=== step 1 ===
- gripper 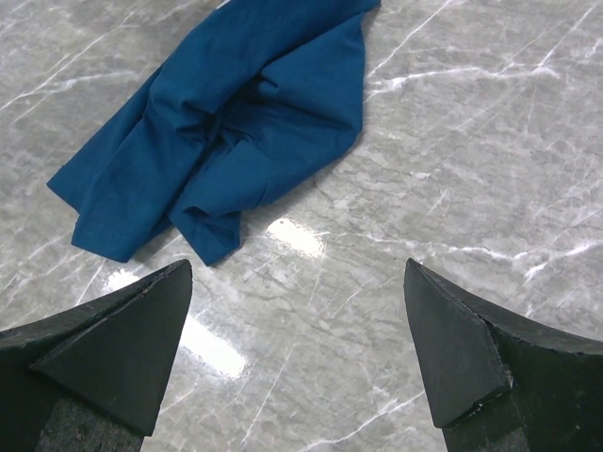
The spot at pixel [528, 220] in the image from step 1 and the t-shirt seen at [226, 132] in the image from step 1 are 29.0 cm apart.
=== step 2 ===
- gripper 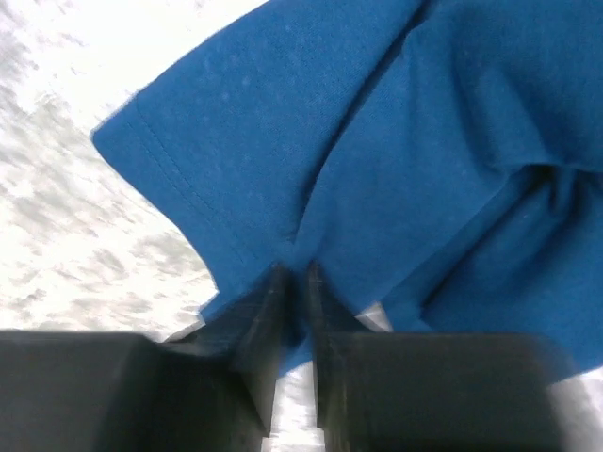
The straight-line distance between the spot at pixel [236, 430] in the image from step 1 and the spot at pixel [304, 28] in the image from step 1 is 36.0 cm.
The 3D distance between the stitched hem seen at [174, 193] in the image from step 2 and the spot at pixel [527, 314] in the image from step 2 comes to 15.0 cm.
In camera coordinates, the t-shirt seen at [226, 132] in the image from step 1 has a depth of 37.1 cm.
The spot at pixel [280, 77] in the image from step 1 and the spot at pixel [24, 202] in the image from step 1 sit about 31.3 cm from each other.
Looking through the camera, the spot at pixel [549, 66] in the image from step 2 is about 10.0 cm away.
